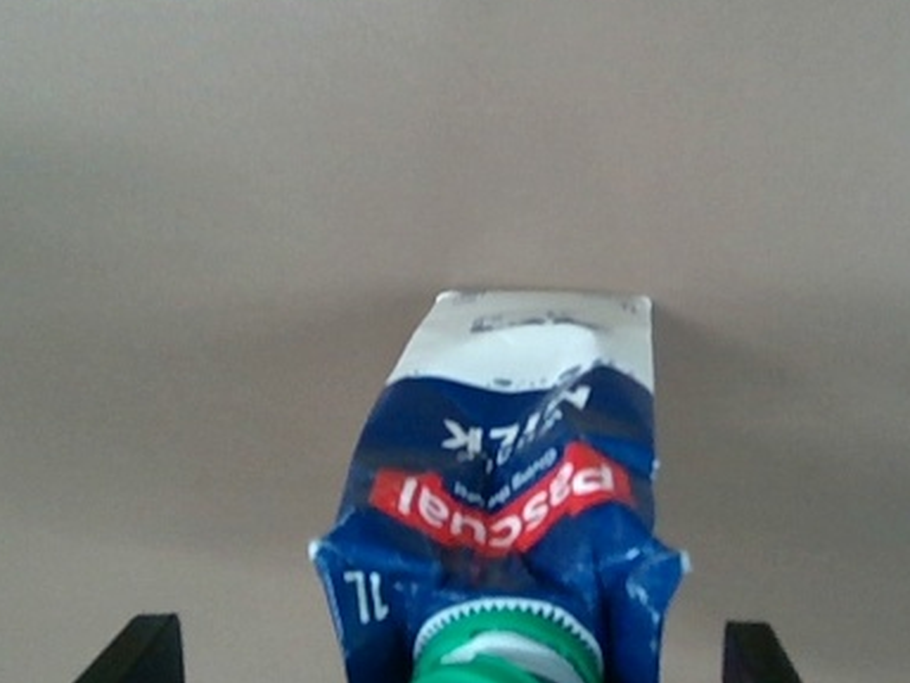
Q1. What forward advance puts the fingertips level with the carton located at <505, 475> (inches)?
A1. 0.7 inches

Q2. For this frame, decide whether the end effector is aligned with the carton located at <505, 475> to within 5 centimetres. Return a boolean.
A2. true

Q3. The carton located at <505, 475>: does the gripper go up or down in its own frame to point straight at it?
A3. up

